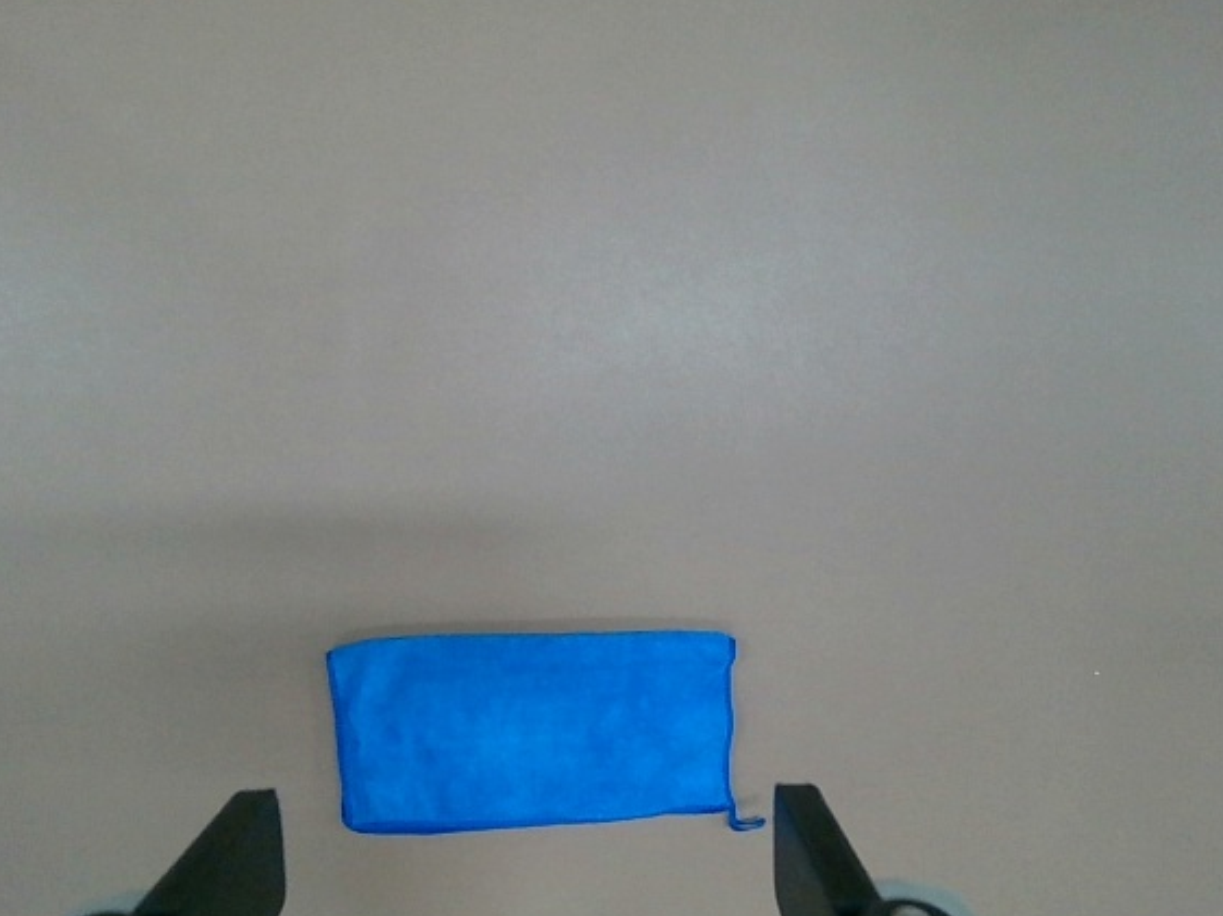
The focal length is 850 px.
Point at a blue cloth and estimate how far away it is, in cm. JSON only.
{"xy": [495, 729], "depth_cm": 63.1}
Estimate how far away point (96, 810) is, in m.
0.632
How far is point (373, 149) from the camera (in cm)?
58.5
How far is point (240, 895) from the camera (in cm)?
13.1
